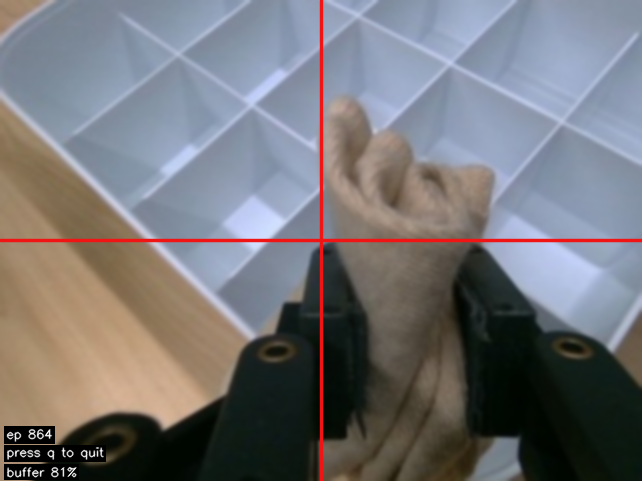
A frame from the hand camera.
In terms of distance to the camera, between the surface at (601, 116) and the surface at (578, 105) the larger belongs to the surface at (601, 116).
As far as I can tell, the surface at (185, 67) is 25.9 cm from the camera.
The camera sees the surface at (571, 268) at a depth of 21.9 cm.
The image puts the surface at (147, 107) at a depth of 25.9 cm.
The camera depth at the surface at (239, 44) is 28.2 cm.
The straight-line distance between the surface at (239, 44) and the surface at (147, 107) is 6.9 cm.
